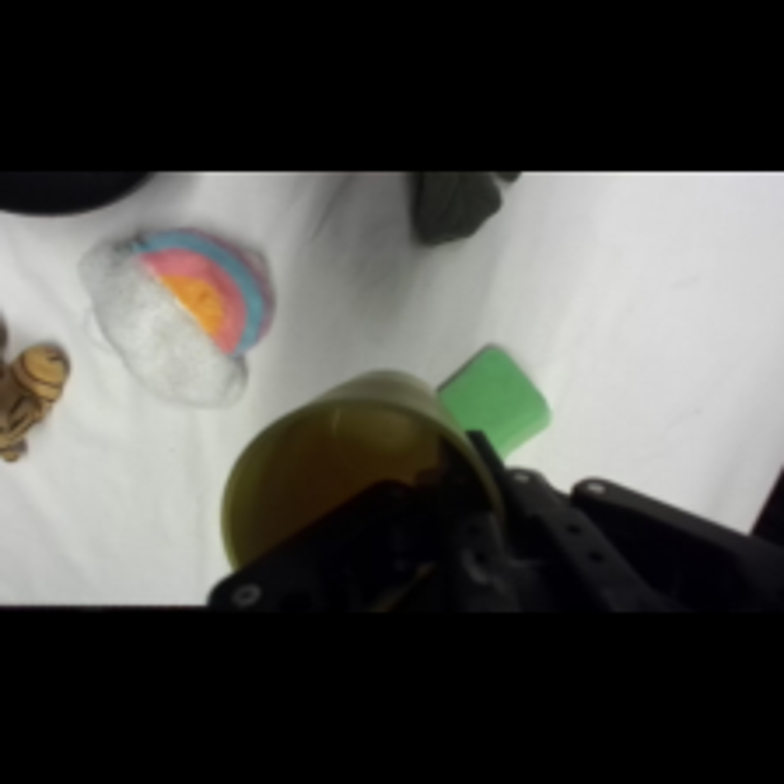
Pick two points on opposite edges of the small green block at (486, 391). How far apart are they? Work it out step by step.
Actual size ≈ 8.0 cm
Edges: (465, 365), (524, 439)
Apparent size = sqrt((524 - 465)^2 + (439 - 365)^2) = 95 px
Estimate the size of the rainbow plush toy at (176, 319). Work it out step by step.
Actual size ≈ 11.0 cm
Edges: (176, 229), (176, 400)
Apparent size = 400 - 229 = 171 px
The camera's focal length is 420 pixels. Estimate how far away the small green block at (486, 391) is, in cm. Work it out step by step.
Distance from the camera = focal length * actual size / apparent size = 420 * 8.0 / 95 = 35.4 cm
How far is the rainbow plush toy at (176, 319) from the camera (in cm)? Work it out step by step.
Distance from the camera = focal length * actual size / apparent size = 420 * 11.0 / 171 = 27.0 cm
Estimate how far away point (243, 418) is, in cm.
35.6
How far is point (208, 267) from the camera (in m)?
0.266
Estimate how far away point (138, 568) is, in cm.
39.0
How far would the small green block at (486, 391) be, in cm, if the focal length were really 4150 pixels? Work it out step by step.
Distance from the camera = focal length * actual size / apparent size = 4150 * 8.0 / 95 = 349.5 cm
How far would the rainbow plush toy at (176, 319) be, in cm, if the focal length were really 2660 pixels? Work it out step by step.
Distance from the camera = focal length * actual size / apparent size = 2660 * 11.0 / 171 = 171.1 cm
